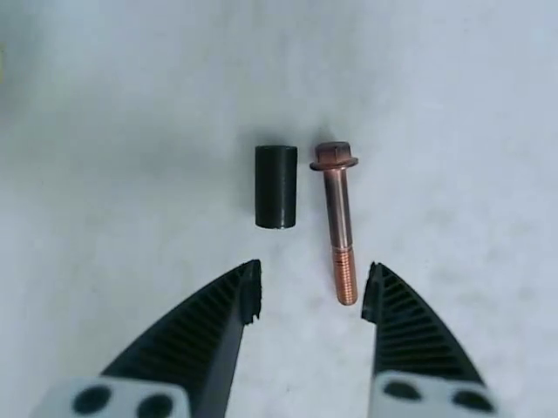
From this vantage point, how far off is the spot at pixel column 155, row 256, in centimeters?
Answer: I'd estimate 17.9 centimeters.
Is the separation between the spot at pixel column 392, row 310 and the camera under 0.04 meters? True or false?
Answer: false
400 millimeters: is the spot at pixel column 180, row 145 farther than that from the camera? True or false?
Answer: false
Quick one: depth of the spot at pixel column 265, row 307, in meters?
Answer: About 0.188 meters.
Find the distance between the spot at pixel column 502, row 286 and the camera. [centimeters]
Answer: Roughly 19.2 centimeters.
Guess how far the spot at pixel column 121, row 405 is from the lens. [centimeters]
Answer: Somewhere near 7.1 centimeters.
